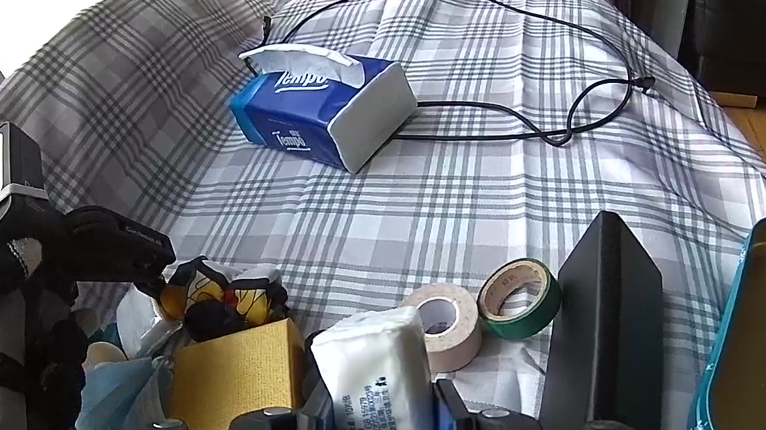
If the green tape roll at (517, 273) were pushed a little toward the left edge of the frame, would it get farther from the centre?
no
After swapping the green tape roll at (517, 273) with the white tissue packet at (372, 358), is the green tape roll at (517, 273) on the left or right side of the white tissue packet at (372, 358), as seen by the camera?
left
